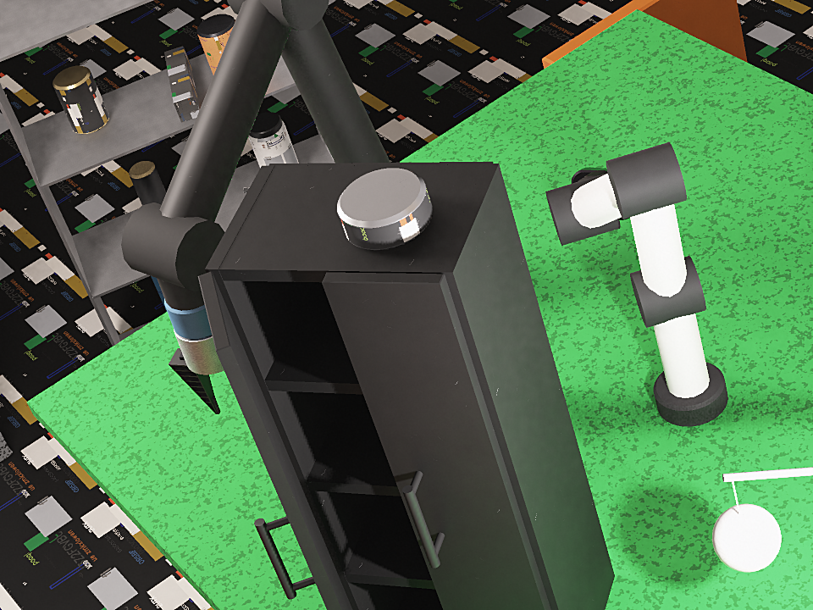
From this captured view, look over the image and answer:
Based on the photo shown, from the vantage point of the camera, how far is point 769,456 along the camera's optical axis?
2.327 metres

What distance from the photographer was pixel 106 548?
12.029 ft

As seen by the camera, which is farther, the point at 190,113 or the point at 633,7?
the point at 190,113

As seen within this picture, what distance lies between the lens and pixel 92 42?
5081mm

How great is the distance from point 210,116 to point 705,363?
2.159ft

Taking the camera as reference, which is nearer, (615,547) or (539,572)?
(539,572)

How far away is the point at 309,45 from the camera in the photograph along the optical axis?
7.642ft

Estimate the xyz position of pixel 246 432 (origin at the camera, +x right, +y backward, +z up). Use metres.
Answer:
(-0.210, -2.592, -0.167)

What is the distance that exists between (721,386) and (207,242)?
2.110ft

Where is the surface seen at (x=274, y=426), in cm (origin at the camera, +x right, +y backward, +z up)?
(-13.1, -196.9, -12.1)

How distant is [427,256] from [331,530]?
0.431 meters

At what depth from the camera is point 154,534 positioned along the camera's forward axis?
98.10 inches

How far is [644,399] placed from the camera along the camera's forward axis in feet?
8.038

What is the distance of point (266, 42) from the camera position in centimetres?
227.0

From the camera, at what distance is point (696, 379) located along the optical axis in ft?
7.768

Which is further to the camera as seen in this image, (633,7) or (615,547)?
(633,7)

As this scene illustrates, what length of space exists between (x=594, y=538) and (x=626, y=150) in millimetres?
824
